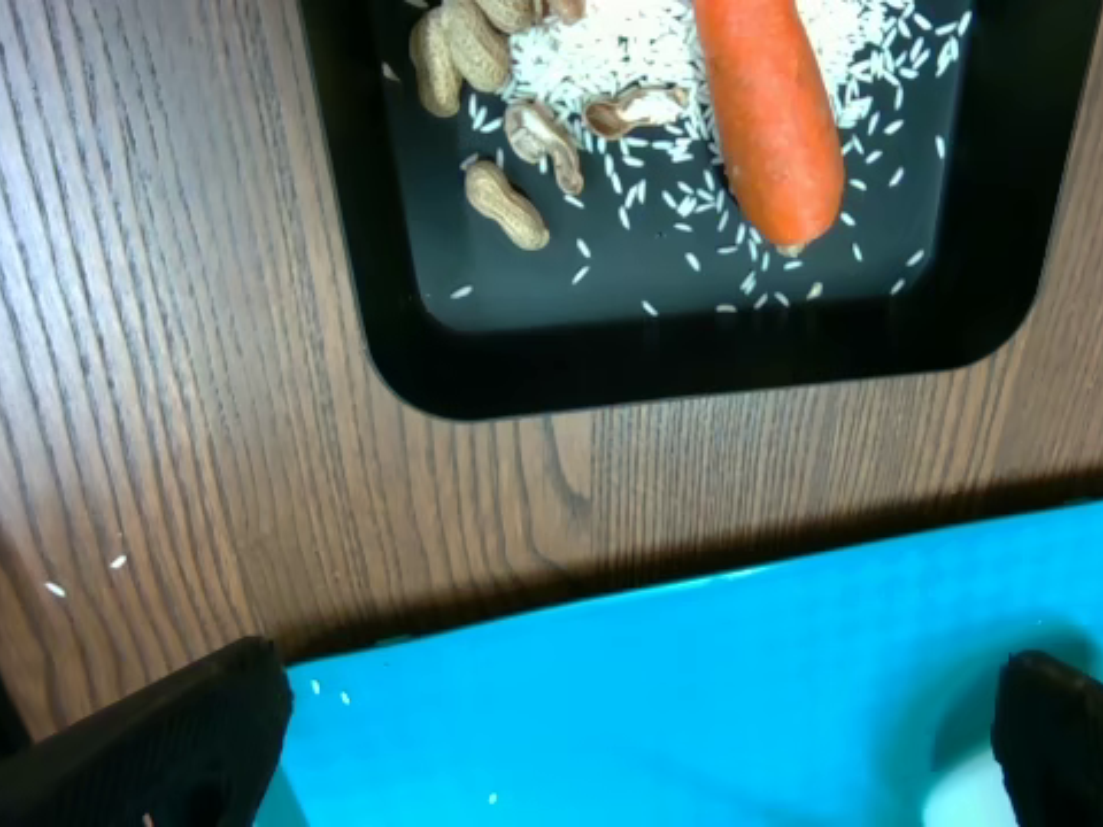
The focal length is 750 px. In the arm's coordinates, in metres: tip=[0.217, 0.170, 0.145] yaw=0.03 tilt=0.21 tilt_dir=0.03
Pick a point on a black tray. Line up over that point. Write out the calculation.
Black tray: pixel (557, 348)
Spot straight below the gripper: (538, 313)
Error right in the image ≈ 0.006 m
Error up in the image ≈ -0.009 m
Image right, in the arm's axes = (cos(yaw), sin(yaw)) = (cos(0.03), sin(0.03)) = (1.000, 0.030)
Image up, in the arm's axes = (-sin(yaw), cos(yaw)) = (-0.030, 1.000)
Move = error right × image right + error up × image up = 0.006 × (1.000, 0.030) + (-0.009) × (-0.030, 1.000) = (0.006, -0.009) m
Target = tip + move = (0.217, 0.170) + (0.006, -0.009) = (0.223, 0.161) m
Length of the move = √(0.006² + (-0.009)²) = 0.011 m
Already lined up (within 0.02 m)? 0.011 < 0.02, so yes
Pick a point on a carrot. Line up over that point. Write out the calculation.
Carrot: pixel (770, 99)
Spot straight below the gripper: (538, 313)
Error right in the image ≈ 0.059 m
Error up in the image ≈ 0.062 m
Image right, in the arm's axes = (cos(yaw), sin(yaw)) = (cos(0.03), sin(0.03)) = (1.000, 0.030)
Image up, in the arm's axes = (-sin(yaw), cos(yaw)) = (-0.030, 1.000)
Move = error right × image right + error up × image up = 0.059 × (1.000, 0.030) + 0.062 × (-0.030, 1.000) = (0.057, 0.064) m
Target = tip + move = (0.217, 0.170) + (0.057, 0.064) = (0.274, 0.234) m
Length of the move = √(0.057² + 0.064²) = 0.086 m
Already lined up (within 0.02 m)? 0.086 ≥ 0.02, so no
